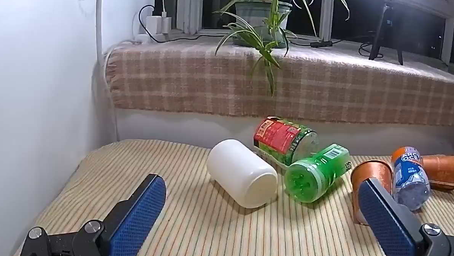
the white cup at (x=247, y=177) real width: 68 mm.
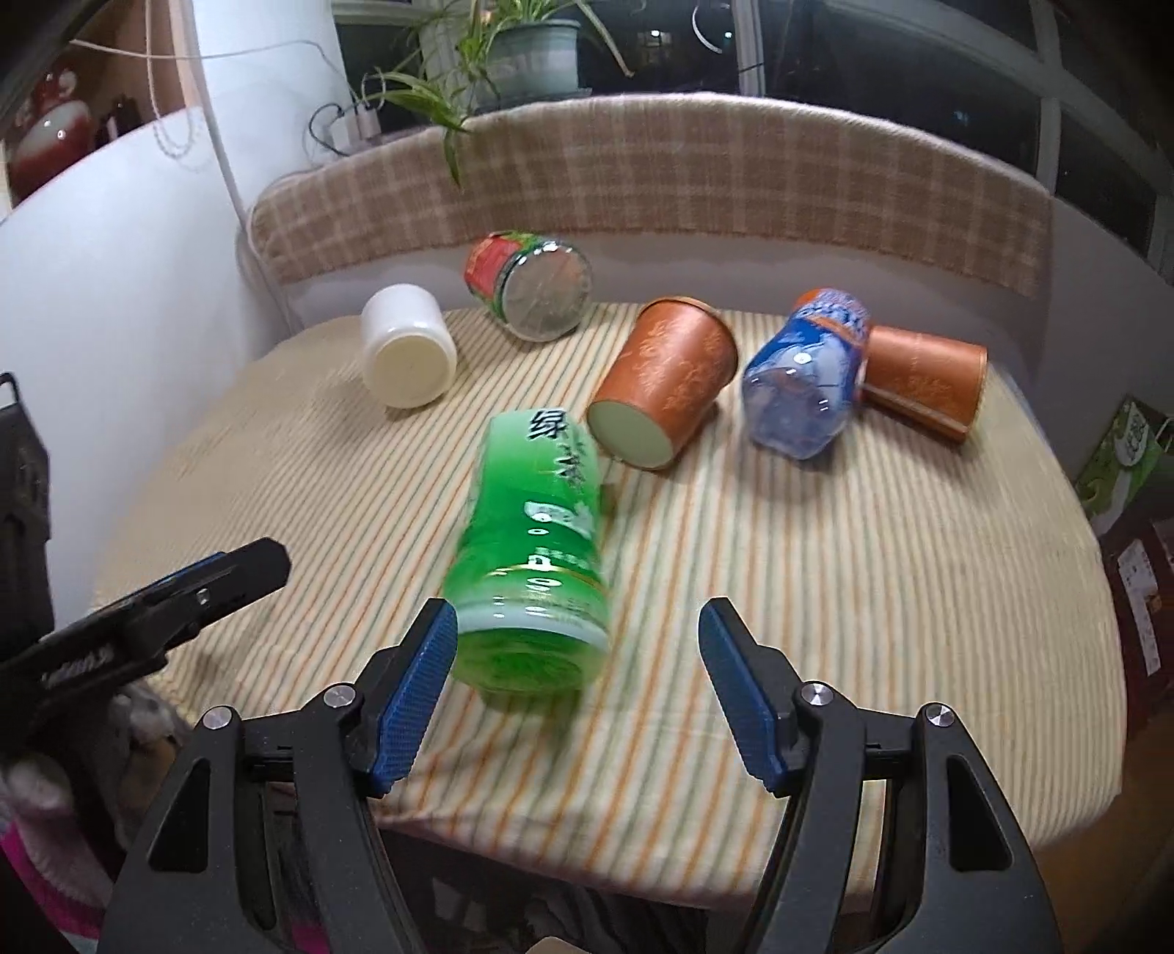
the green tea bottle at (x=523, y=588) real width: 53 mm.
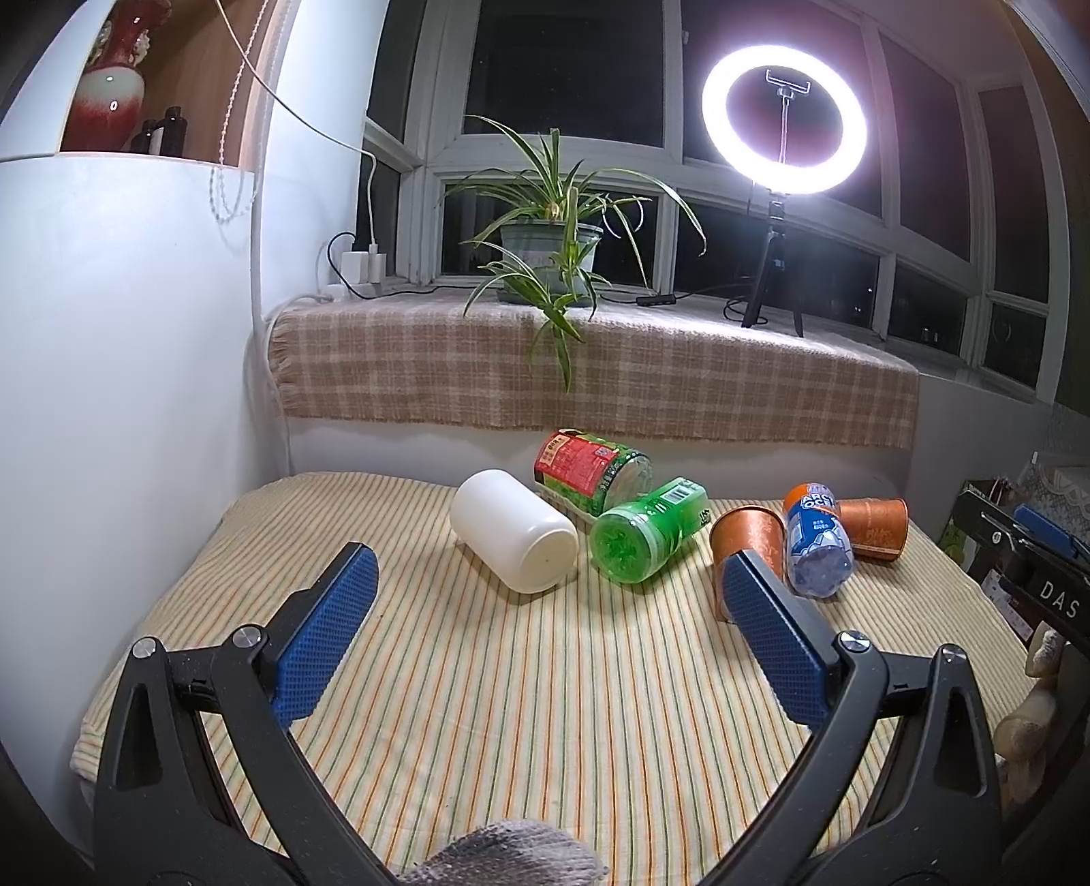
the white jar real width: 66 mm.
